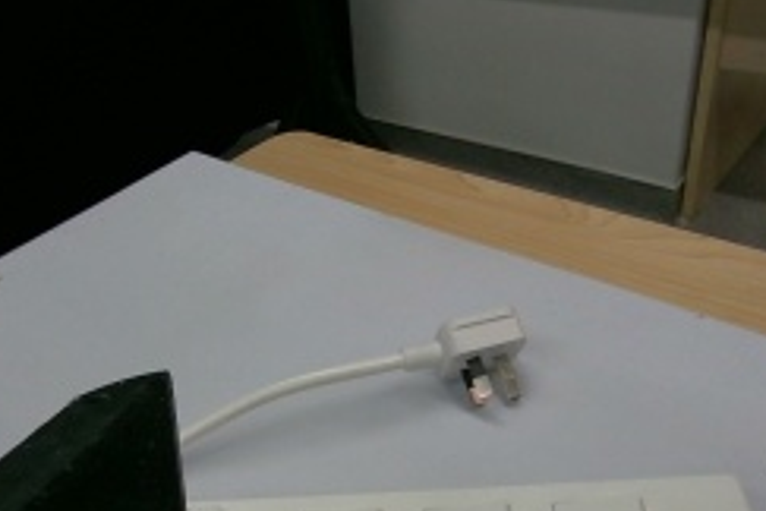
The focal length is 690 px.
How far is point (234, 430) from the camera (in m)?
0.309
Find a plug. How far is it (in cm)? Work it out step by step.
Position in the image: (480, 339)
Opposite edges: (482, 313), (482, 402)
Span in the image = 402 − 313 = 89 px
True span ≈ 3.7 cm
Distance = focal length × true span ÷ span in the image = 690 × 3.7 ÷ 89 = 28.7 cm
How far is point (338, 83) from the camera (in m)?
1.420
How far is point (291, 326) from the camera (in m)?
0.360
